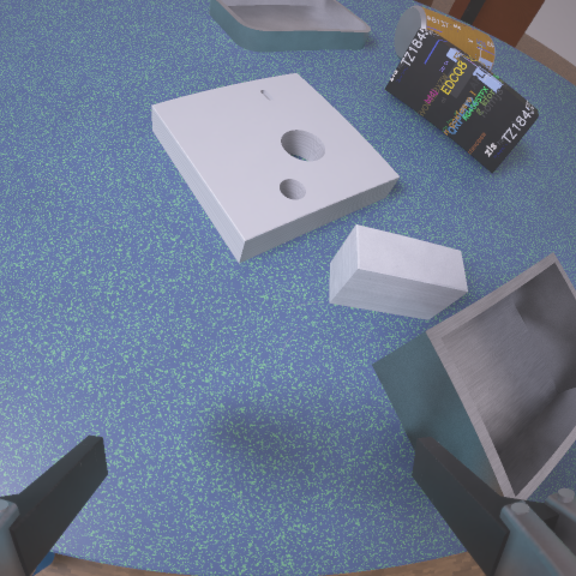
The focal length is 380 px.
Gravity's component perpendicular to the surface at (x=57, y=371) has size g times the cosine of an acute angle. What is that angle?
0°
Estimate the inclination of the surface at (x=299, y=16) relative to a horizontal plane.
0°
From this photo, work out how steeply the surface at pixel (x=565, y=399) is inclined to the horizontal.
90°
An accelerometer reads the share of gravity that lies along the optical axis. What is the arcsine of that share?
60°
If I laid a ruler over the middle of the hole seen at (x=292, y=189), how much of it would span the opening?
16 millimeters
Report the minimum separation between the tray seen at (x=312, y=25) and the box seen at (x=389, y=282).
243 millimeters
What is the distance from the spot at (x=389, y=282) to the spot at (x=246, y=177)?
101 millimeters
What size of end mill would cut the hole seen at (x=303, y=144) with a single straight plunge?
31 millimeters
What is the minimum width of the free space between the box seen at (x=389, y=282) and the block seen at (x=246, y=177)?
25 millimeters
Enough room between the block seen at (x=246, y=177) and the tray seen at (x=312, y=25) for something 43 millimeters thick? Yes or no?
yes
